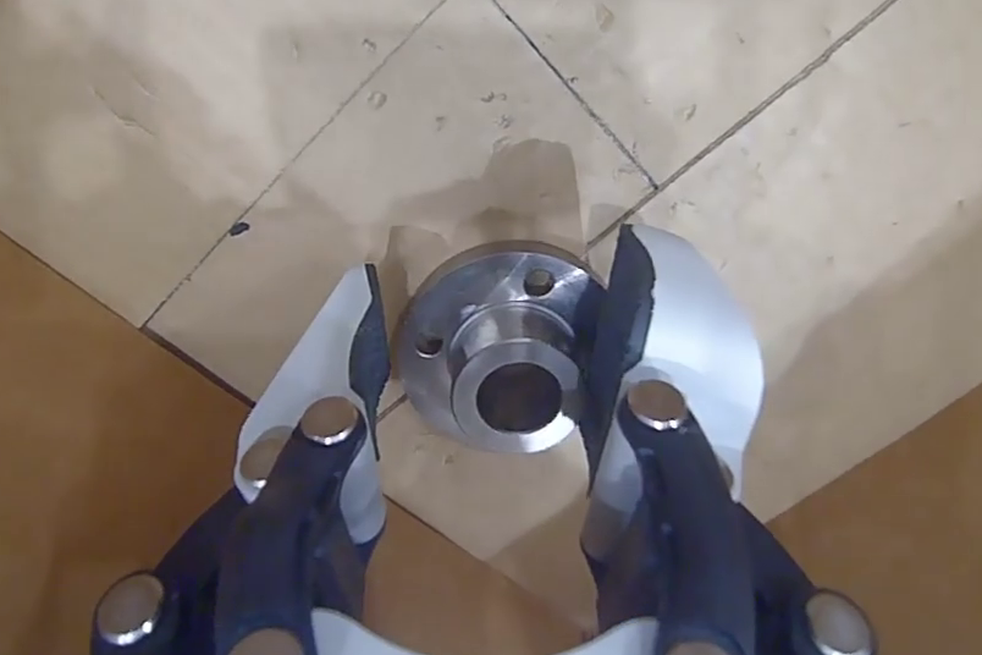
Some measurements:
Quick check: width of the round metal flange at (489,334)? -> 3.8 cm
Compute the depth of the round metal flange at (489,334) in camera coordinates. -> 12.2 cm
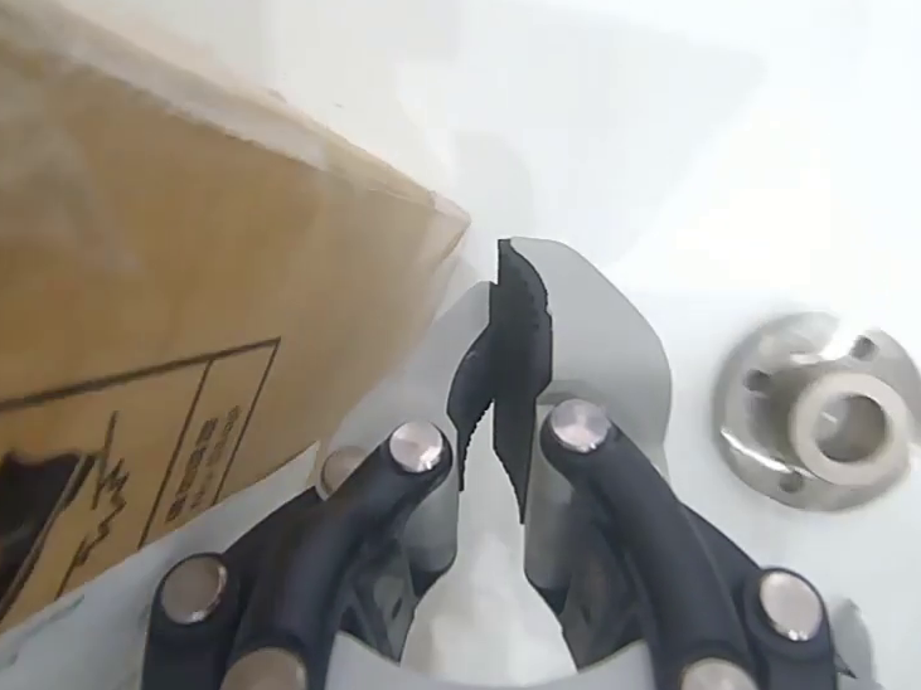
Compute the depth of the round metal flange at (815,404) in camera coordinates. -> 16.4 cm
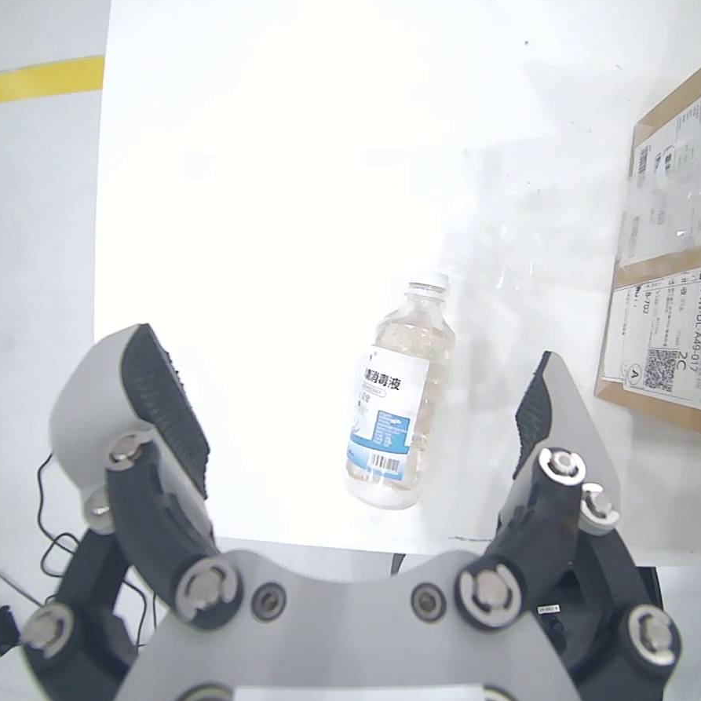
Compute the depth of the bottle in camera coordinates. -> 26.6 cm
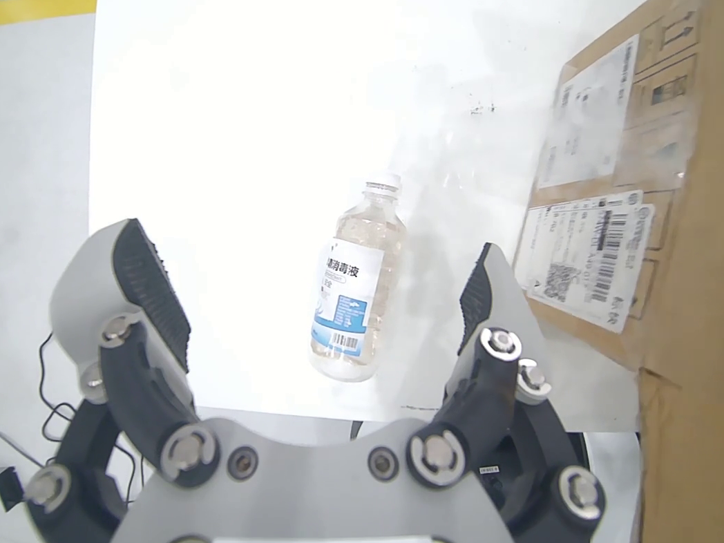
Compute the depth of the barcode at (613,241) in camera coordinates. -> 20.3 cm
